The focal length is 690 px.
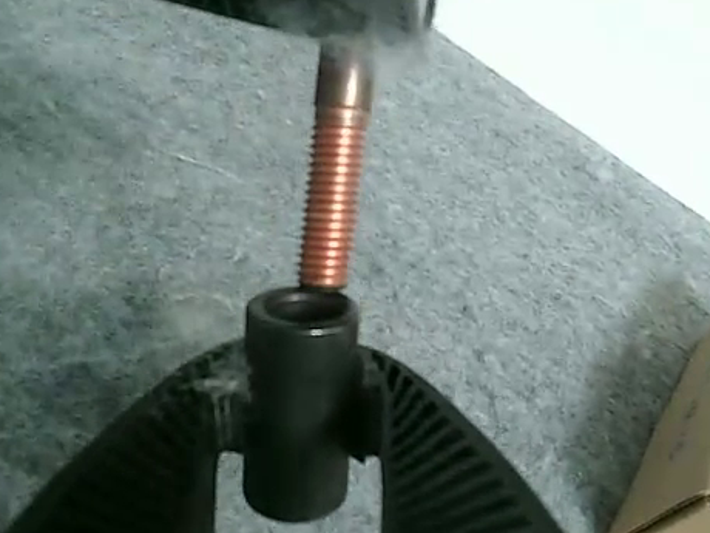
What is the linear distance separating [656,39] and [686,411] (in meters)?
0.230

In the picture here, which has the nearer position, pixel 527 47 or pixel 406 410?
pixel 406 410

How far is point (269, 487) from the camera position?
109mm

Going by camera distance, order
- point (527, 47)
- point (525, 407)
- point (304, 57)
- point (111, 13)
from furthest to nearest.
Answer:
point (527, 47), point (304, 57), point (111, 13), point (525, 407)

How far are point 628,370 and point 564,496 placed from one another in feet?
0.276

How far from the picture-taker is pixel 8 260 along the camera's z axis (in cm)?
22.4

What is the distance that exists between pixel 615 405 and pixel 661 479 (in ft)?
0.171

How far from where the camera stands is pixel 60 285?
0.226m

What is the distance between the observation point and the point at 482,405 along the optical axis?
26.6 centimetres

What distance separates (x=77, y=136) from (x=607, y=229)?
0.273 metres

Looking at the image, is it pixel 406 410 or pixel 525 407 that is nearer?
pixel 406 410

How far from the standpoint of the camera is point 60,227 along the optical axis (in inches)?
9.45

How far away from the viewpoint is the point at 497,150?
39.1cm

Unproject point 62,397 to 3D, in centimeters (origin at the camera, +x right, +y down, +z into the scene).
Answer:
(-8.5, 3.8, 20.4)

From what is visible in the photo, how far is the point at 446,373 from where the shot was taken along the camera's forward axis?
0.884 feet

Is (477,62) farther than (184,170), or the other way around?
(477,62)

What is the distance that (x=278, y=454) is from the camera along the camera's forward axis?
106 millimetres

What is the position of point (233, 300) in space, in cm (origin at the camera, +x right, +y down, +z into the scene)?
(-4.4, 1.2, 25.0)

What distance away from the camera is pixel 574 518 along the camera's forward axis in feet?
0.821

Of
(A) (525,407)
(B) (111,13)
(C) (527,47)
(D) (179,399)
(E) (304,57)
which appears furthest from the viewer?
(C) (527,47)

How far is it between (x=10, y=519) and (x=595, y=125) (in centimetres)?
38.8

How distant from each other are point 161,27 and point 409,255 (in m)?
0.170

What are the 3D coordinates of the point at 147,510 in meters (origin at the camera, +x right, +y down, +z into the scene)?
(-0.025, 0.029, 0.085)
